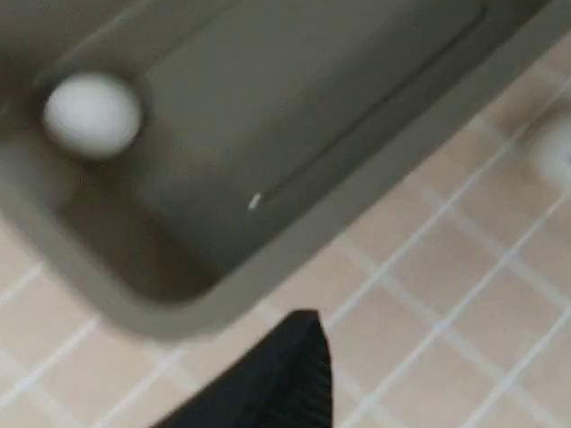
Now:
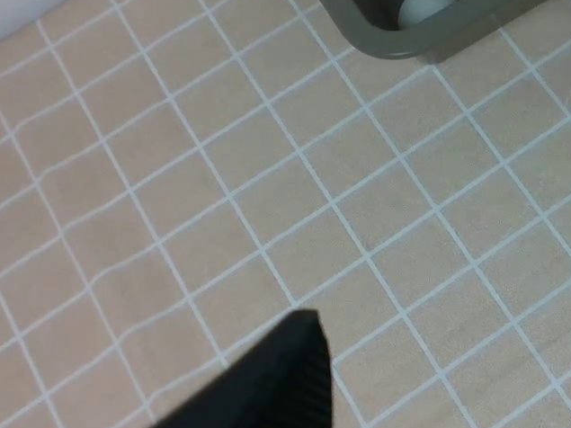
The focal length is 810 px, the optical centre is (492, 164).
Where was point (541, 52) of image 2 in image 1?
[388, 251]
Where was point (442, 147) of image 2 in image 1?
hidden
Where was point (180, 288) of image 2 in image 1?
out of view
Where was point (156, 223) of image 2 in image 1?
out of view
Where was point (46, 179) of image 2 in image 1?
out of view
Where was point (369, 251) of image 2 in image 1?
out of view
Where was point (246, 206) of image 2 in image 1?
out of view
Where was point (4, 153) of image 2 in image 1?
out of view
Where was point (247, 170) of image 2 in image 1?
out of view
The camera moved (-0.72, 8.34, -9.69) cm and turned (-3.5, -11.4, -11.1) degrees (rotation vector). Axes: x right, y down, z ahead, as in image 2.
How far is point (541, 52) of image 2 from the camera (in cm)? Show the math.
In image 1: (388, 251)
Lens distortion: small
Corrected for the turn = (388, 251) rotated by (3.5, 11.4, 11.1) degrees = (539, 195)
Disparity in y = 195 - 52 = 143 px
Pixels from centre = 195 - 164 = 31 px
Depth = (focal length × move down - pixels from centre × move ahead) / disparity = (810 × 8.34 - 31 × (-9.69)) / 143 = (6755.4 - (-300.39)) / 143 = 7055.79 / 143 = 49.3 cm
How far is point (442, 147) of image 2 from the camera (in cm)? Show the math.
In image 1: hidden, so can't triangulate
Depth by eye ≈ 47.7 cm
